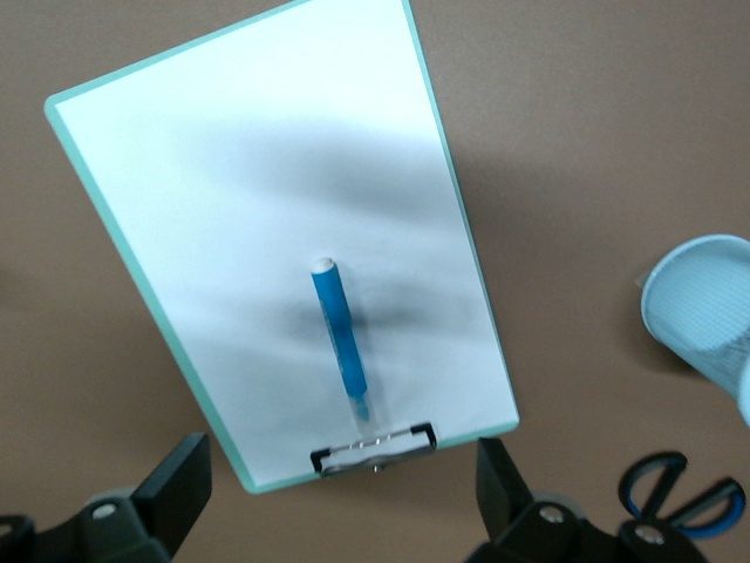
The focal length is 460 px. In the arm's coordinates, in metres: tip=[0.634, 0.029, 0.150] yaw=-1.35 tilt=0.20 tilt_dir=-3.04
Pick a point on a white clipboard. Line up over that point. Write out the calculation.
White clipboard: pixel (233, 175)
Spot straight below the gripper: (364, 304)
Error right in the picture ≈ -0.078 m
Error up in the picture ≈ 0.086 m
Picture right, in the arm's axes = (cos(yaw), sin(yaw)) = (cos(-1.35), sin(-1.35)) = (0.219, -0.976)
Picture up, in the arm's axes = (-sin(yaw), cos(yaw)) = (0.976, 0.219)
Move = error right * picture right + error up * picture up = -0.078 * (0.219, -0.976) + 0.086 * (0.976, 0.219) = (0.067, 0.095) m
Target = tip + move = (0.634, 0.029) + (0.067, 0.095) = (0.701, 0.124) m
Distance to move = sqrt(0.067^2 + 0.095^2) = 0.116 m
Already lined up (within 0.02 m)? 0.116 >= 0.02, so no
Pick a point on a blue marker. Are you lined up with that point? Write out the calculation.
Blue marker: pixel (339, 343)
Spot straight below the gripper: (364, 304)
Error right in the picture ≈ -0.016 m
Error up in the picture ≈ -0.023 m
Picture right, in the arm's axes = (cos(yaw), sin(yaw)) = (cos(-1.35), sin(-1.35)) = (0.219, -0.976)
Picture up, in the arm's axes = (-sin(yaw), cos(yaw)) = (0.976, 0.219)
Move = error right * picture right + error up * picture up = -0.016 * (0.219, -0.976) + (-0.023) * (0.976, 0.219) = (-0.026, 0.011) m
Target = tip + move = (0.634, 0.029) + (-0.026, 0.011) = (0.608, 0.040) m
Distance to move = sqrt((-0.026)^2 + 0.011^2) = 0.028 m
Lined up (within 0.02 m)? 0.028 >= 0.02, so no
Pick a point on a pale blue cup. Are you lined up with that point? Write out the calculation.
Pale blue cup: pixel (703, 305)
Spot straight below the gripper: (364, 304)
Error right in the picture ≈ 0.208 m
Error up in the picture ≈ 0.008 m
Picture right, in the arm's axes = (cos(yaw), sin(yaw)) = (cos(-1.35), sin(-1.35)) = (0.219, -0.976)
Picture up, in the arm's axes = (-sin(yaw), cos(yaw)) = (0.976, 0.219)
Move = error right * picture right + error up * picture up = 0.208 * (0.219, -0.976) + 0.008 * (0.976, 0.219) = (0.053, -0.201) m
Target = tip + move = (0.634, 0.029) + (0.053, -0.201) = (0.687, -0.172) m
Distance to move = sqrt(0.053^2 + (-0.201)^2) = 0.208 m
Lined up (within 0.02 m)? 0.208 >= 0.02, so no
